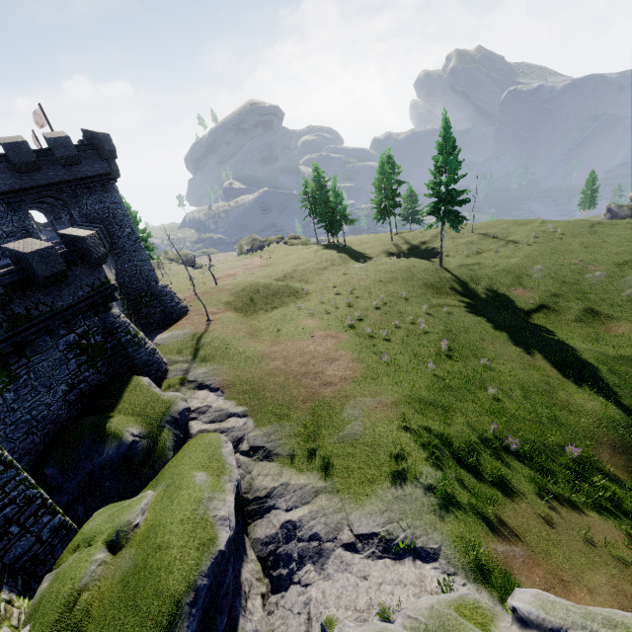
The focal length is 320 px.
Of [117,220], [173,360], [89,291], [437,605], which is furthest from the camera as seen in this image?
[117,220]

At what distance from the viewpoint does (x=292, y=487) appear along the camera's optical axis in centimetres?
1370

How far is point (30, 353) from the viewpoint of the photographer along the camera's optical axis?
1567cm

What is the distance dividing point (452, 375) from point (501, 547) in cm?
1120

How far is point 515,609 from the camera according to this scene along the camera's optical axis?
466cm

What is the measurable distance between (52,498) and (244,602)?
35.6 ft

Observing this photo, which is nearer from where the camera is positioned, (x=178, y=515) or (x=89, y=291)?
(x=178, y=515)

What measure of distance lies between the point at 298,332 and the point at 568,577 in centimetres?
1885

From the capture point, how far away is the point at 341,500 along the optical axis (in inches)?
482

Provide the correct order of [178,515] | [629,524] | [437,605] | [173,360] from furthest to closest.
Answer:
[173,360] → [629,524] → [178,515] → [437,605]

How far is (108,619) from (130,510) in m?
3.73

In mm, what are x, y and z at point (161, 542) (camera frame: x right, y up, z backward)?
(-4765, -6987, -9742)

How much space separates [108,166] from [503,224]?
169 feet

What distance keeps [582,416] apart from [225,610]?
19.8 meters

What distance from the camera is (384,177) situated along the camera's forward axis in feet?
157

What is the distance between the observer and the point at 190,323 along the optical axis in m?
27.7

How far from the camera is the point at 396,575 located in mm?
9258

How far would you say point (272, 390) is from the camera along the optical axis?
61.9ft

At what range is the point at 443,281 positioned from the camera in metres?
33.5

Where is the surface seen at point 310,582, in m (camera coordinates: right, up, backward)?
(-0.18, -8.74, -10.38)

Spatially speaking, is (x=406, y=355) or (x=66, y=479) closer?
(x=66, y=479)

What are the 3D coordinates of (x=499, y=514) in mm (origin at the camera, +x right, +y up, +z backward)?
(6449, -7005, -11125)
